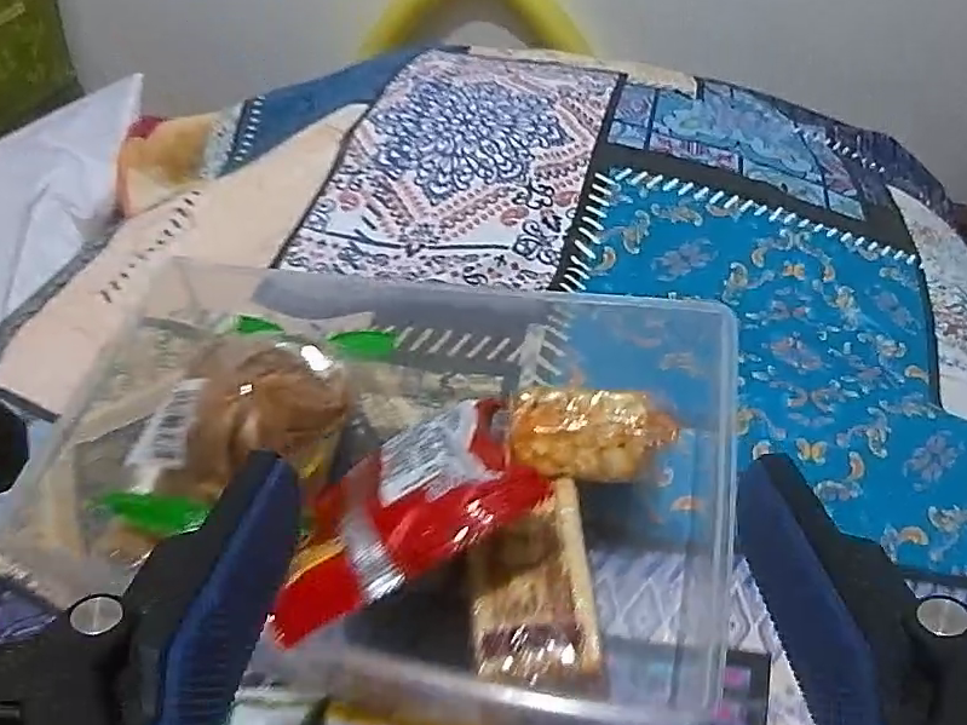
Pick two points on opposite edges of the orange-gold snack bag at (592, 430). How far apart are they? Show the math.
True span ≈ 3.2 cm
Opposite edges: (589, 482), (595, 390)
Apparent span = √((595 − 589)² + (482 − 390)²) = 92 px
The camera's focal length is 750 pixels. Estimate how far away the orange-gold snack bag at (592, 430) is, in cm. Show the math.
Distance from the camera = focal length × true span ÷ apparent span = 750 × 3.2 ÷ 92 = 26.1 cm
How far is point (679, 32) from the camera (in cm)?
125.2
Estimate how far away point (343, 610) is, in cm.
19.2
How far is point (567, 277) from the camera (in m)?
0.416
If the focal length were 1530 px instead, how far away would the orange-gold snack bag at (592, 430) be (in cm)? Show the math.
Distance from the camera = focal length × true span ÷ apparent span = 1530 × 3.2 ÷ 92 = 53.2 cm
